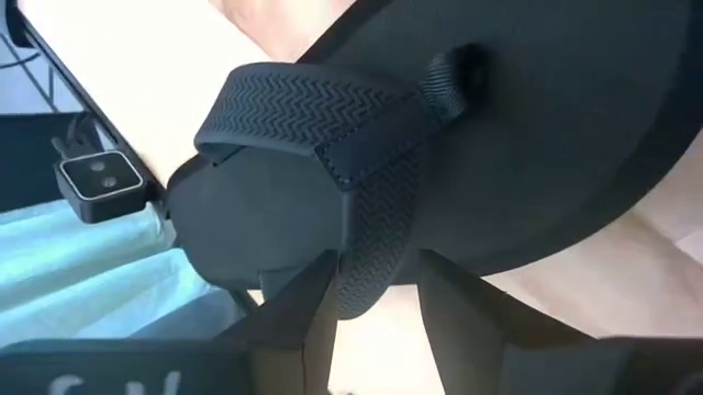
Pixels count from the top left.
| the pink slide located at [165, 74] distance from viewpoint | not in the image |
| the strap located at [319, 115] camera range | 11.2 cm |
